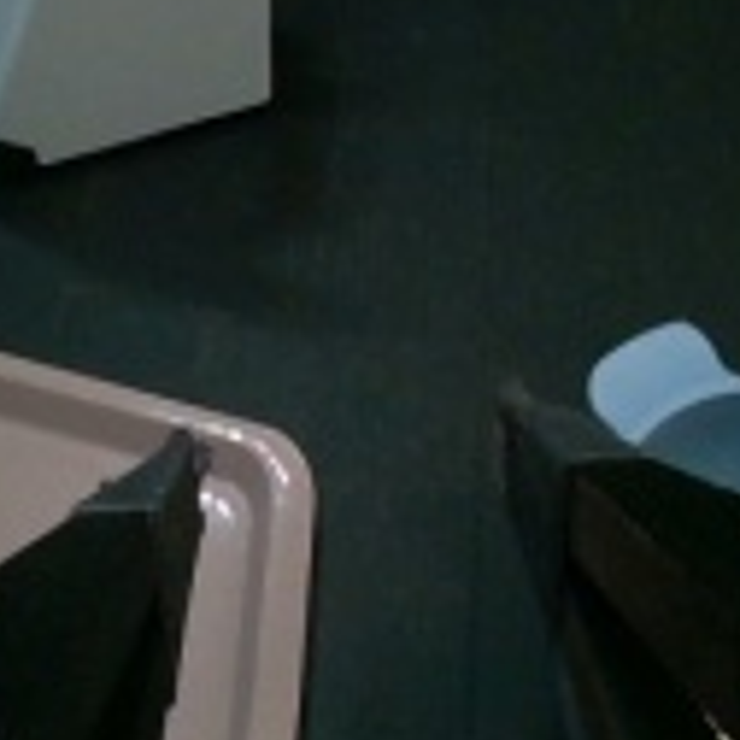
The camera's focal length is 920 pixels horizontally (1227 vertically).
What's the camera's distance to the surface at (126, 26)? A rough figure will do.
Somewhere near 32 cm.
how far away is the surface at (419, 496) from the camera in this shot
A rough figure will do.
Around 30 cm.
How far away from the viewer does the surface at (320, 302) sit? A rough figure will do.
About 33 cm.
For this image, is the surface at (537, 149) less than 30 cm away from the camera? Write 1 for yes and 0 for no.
0
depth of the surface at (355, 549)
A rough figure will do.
29 cm.
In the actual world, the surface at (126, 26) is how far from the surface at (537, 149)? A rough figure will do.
Just about 16 cm.
